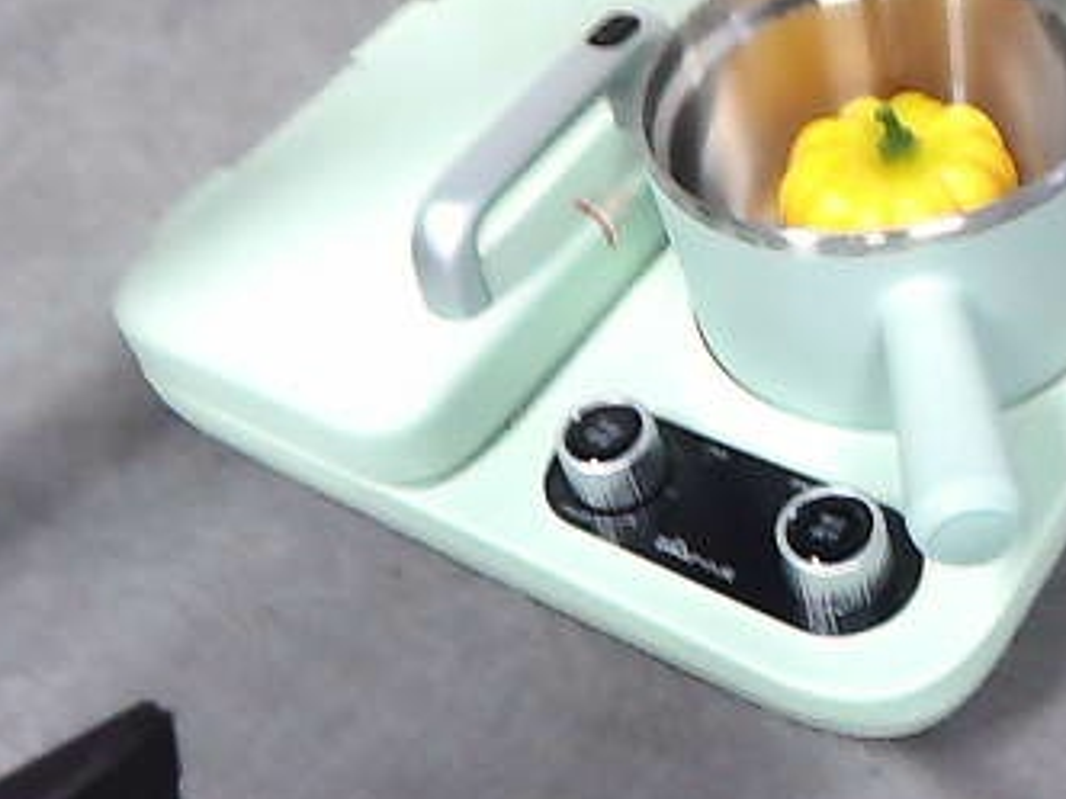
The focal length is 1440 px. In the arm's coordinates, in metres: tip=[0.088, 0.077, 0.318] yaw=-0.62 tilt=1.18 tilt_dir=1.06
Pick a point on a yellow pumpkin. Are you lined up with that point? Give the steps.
Yellow pumpkin: pixel (894, 165)
Spot straight below the gripper: below the picture
Error right in the picture ~ 0.017 m
Error up in the picture ~ 0.325 m
Picture right, in the arm's axes = (cos(yaw), sin(yaw)) = (cos(-0.62), sin(-0.62)) = (0.814, -0.581)
Picture up, in the arm's axes = (-sin(yaw), cos(yaw)) = (0.581, 0.814)
Move = error right * picture right + error up * picture up = 0.017 * (0.814, -0.581) + 0.325 * (0.581, 0.814) = (0.203, 0.255) m
Goal = tip + move = (0.088, 0.077) + (0.203, 0.255) = (0.291, 0.332) m
Distance to move = sqrt(0.203**2 + 0.255**2) = 0.326 m
Lined up (within 0.02 m)? 0.326 >= 0.02, so no
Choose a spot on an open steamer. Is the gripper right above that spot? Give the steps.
Open steamer: pixel (942, 277)
Spot straight below the gripper: below the picture
Error right in the picture ~ 0.026 m
Error up in the picture ~ 0.258 m
Picture right, in the arm's axes = (cos(yaw), sin(yaw)) = (cos(-0.62), sin(-0.62)) = (0.814, -0.581)
Picture up, in the arm's axes = (-sin(yaw), cos(yaw)) = (0.581, 0.814)
Move = error right * picture right + error up * picture up = 0.026 * (0.814, -0.581) + 0.258 * (0.581, 0.814) = (0.171, 0.195) m
Goal = tip + move = (0.088, 0.077) + (0.171, 0.195) = (0.259, 0.272) m
Distance to move = sqrt(0.171**2 + 0.195**2) = 0.259 m
Lined up (within 0.02 m)? 0.259 >= 0.02, so no
